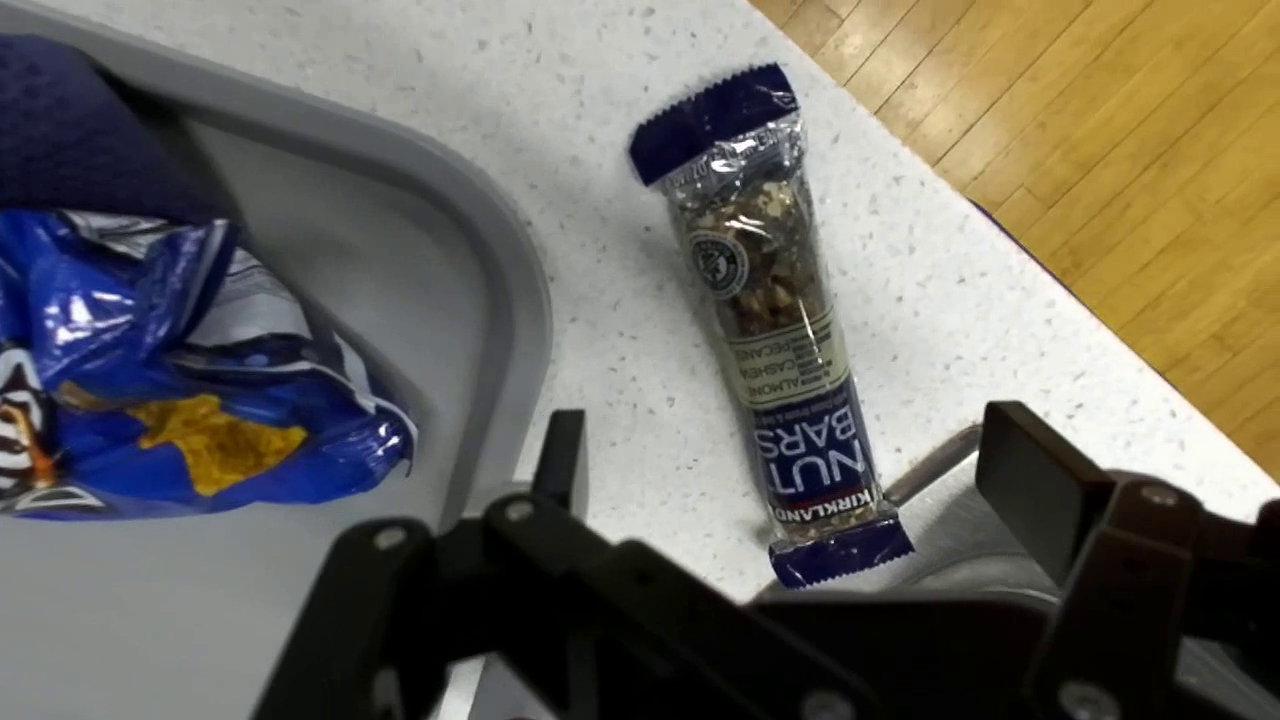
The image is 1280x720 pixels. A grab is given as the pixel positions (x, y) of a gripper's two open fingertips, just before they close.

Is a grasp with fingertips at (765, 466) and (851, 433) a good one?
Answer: No

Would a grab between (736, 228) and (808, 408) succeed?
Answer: No

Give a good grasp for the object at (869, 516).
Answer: [[692, 378], [877, 322]]

